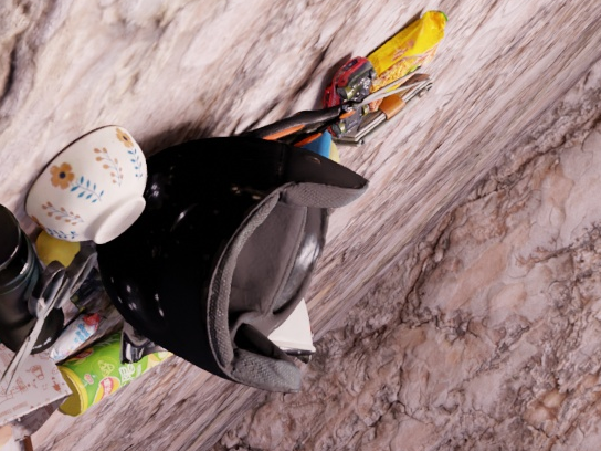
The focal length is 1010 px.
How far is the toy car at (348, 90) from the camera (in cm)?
119.2
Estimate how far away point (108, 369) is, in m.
1.347
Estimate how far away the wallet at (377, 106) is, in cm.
132.0
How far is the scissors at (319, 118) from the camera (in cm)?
112.6
